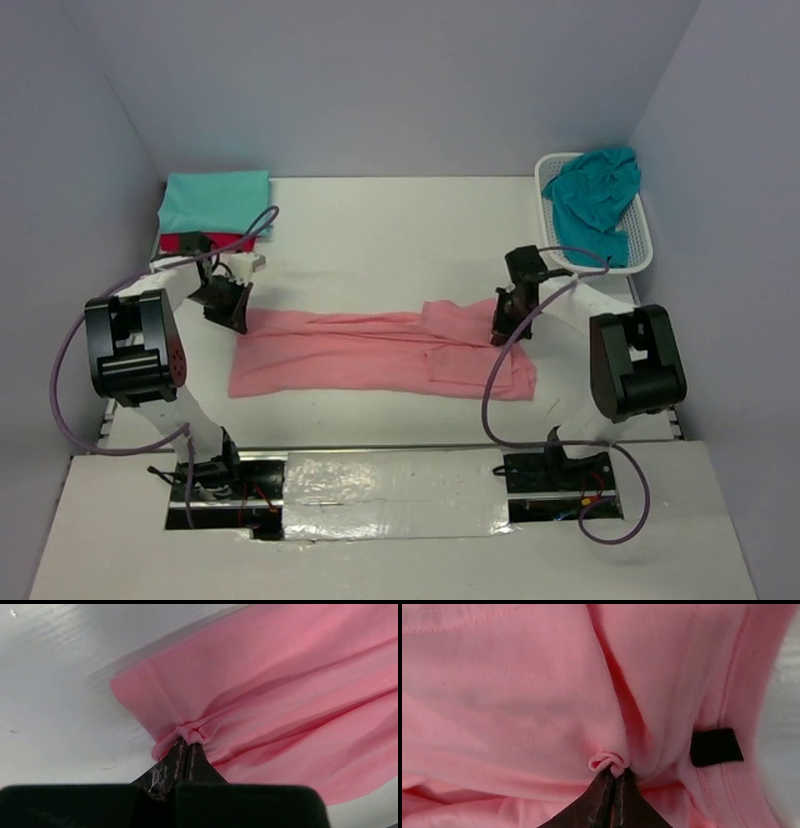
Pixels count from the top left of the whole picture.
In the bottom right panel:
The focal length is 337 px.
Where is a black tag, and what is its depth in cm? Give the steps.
Location: (716, 747)
Edge pixels: (690, 750), (738, 743)
Size in the image = sqrt((738 - 690)^2 + (750 - 743)^2) = 49 px
Physical size ≈ 1.9 cm
Distance from the camera = focal length * physical size / size in the image = 337 * 1.9 / 49 = 13.1 cm
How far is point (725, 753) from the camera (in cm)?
13.1
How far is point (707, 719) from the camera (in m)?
0.126
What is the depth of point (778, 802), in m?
0.147
